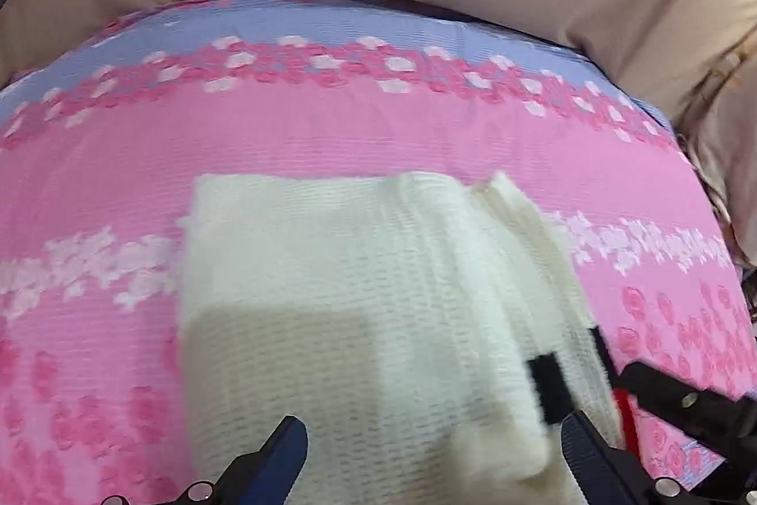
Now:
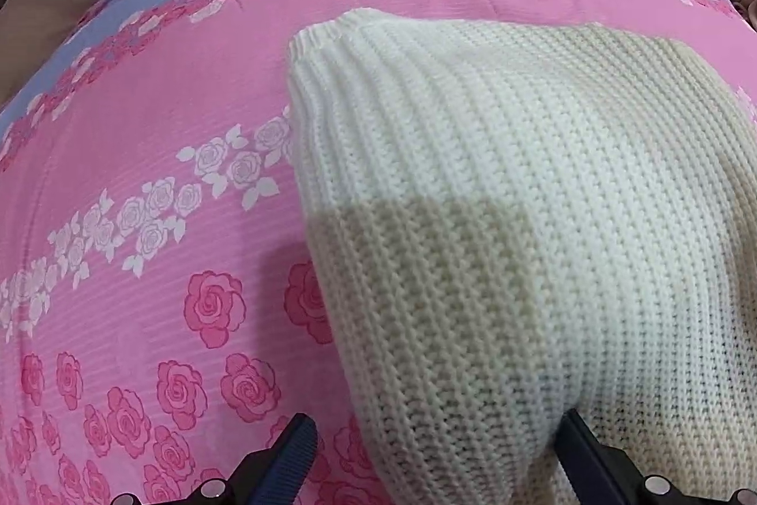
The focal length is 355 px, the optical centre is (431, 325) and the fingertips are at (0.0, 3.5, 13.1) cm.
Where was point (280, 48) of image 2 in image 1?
[270, 148]
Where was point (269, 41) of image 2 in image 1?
[262, 138]
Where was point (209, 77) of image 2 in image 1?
[212, 157]
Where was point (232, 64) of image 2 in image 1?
[231, 152]
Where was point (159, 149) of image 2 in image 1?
[163, 207]
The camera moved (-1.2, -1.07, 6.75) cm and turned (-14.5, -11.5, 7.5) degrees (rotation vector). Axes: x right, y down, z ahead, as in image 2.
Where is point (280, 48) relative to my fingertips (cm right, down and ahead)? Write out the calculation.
In image 1: (270, 148)
Lens distortion: too large to triangulate
Depth by eye ~ 17.2 cm
Right of the camera ~ -10.4 cm
Down from the camera ~ -19.2 cm
From the fingertips = (right, down, depth) - fingertips = (-10.4, -19.2, 17.2) - (0.0, 3.5, 13.1) = (-10.4, -22.7, 4.1) cm
If I closed now, would that point be between the fingertips? no
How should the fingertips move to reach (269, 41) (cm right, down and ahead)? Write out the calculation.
In image 1: (262, 138)
Lens distortion: too large to triangulate
Depth by eye ~ 17.1 cm
Right of the camera ~ -11.6 cm
Down from the camera ~ -20.2 cm
From the fingertips = (right, down, depth) - fingertips = (-11.6, -20.2, 17.1) - (0.0, 3.5, 13.1) = (-11.6, -23.7, 4.0) cm
If I closed now, would that point be between the fingertips? no
